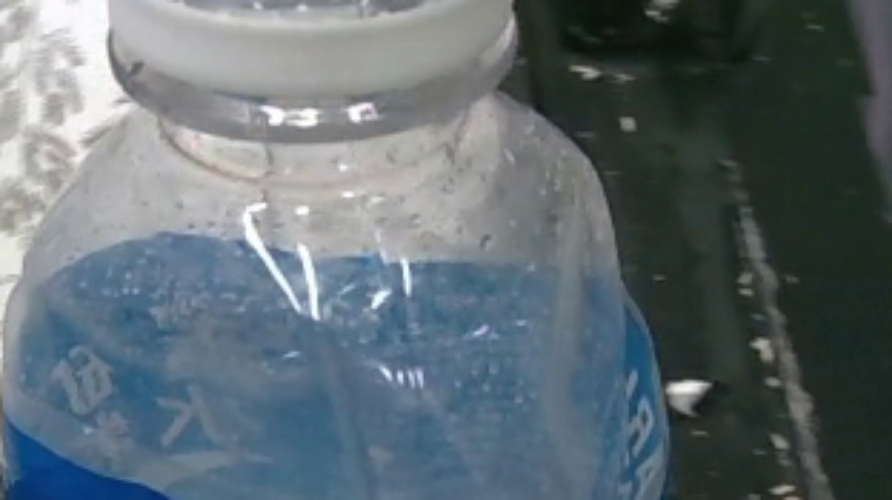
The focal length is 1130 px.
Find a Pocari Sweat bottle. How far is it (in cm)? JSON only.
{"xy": [335, 427], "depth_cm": 9.0}
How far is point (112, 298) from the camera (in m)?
0.092
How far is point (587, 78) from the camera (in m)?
0.392
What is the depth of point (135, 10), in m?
0.079
